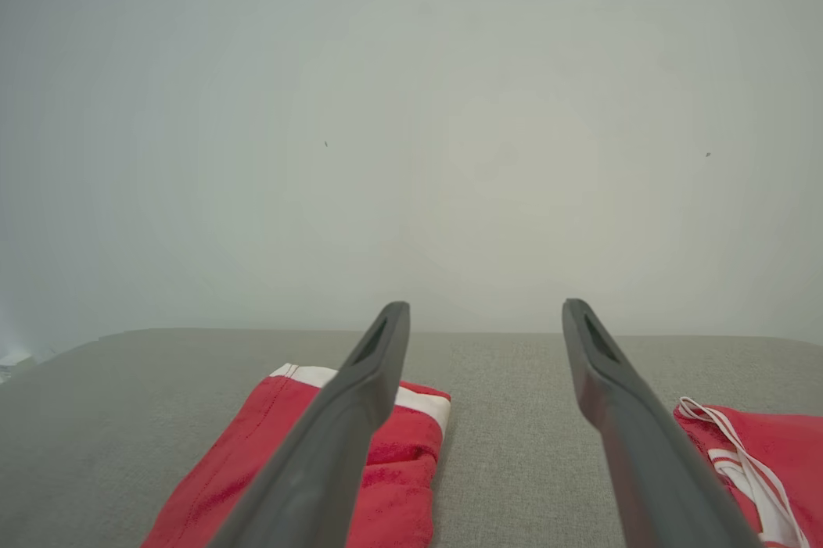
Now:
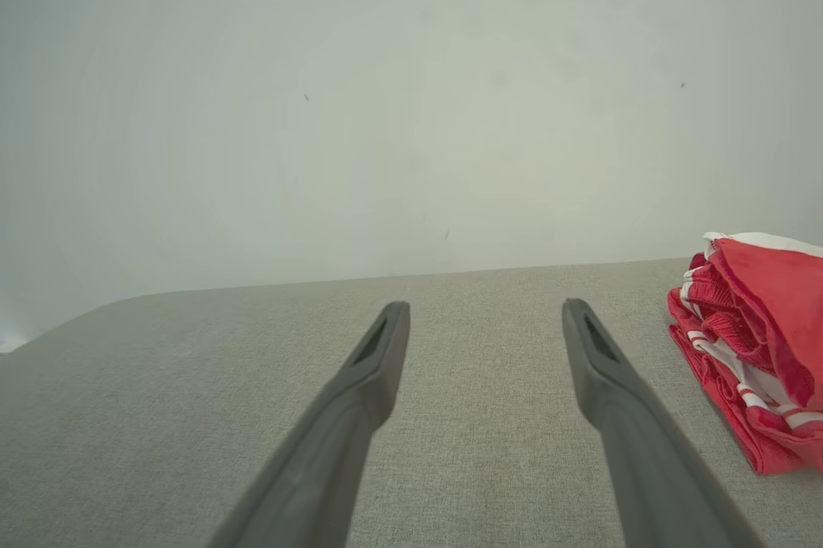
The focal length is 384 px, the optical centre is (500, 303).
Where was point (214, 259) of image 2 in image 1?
[221, 295]
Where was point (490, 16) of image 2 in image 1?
[514, 79]
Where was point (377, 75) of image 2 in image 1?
[397, 129]
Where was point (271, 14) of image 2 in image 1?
[298, 64]
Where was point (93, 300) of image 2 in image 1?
[99, 324]
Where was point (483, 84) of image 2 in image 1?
[502, 143]
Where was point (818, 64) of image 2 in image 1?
out of view
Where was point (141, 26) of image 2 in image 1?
[171, 66]
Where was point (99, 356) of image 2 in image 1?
[84, 408]
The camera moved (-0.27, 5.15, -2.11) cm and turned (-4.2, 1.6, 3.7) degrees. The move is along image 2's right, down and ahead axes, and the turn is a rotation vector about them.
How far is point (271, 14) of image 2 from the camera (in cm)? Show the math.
Same point in image 1: (298, 64)
Lens distortion: too large to triangulate
Depth by eye ≈ 55.0 cm
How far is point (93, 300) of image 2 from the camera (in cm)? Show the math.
Same point in image 1: (99, 324)
Lens distortion: too large to triangulate
Depth by eye ≈ 78.9 cm
